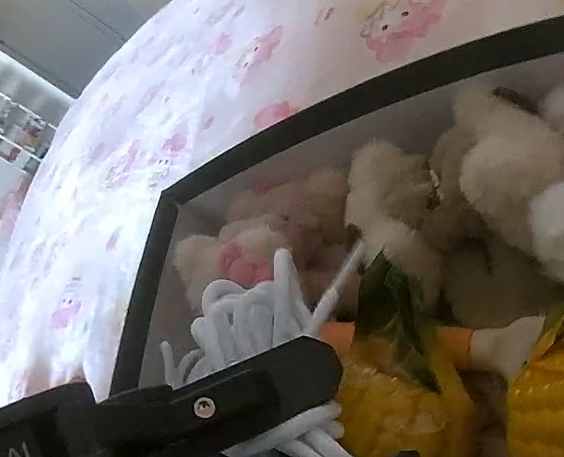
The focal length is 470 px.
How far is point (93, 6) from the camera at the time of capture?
2.296 metres

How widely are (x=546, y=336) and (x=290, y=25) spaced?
477 millimetres

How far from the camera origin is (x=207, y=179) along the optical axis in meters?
0.268

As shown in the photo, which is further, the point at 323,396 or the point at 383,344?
the point at 383,344

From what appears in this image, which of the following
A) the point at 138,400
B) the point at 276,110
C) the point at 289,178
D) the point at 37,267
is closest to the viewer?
the point at 138,400

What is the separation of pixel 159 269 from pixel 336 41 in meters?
0.278

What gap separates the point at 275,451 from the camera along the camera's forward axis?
109mm

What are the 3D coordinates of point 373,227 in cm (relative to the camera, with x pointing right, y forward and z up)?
(3.4, 17.4, 0.1)

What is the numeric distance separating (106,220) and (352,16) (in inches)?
16.17

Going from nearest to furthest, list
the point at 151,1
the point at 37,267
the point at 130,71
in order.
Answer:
the point at 37,267
the point at 130,71
the point at 151,1

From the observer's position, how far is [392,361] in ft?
0.442

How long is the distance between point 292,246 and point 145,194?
15.72 inches

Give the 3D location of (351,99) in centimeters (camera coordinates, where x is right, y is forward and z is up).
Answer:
(3.0, 21.1, 6.0)

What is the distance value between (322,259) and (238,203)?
66 mm

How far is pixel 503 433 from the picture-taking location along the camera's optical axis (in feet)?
0.434

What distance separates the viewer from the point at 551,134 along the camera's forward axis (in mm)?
146

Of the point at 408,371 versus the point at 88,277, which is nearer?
the point at 408,371

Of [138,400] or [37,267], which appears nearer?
[138,400]

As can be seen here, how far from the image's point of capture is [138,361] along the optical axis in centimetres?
23.7

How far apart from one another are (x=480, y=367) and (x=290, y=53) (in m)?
0.402

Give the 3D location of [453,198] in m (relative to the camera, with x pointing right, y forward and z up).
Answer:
(0.060, 0.159, 0.012)

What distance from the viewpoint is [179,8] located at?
105.6 centimetres

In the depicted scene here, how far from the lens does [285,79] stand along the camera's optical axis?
1.481 feet
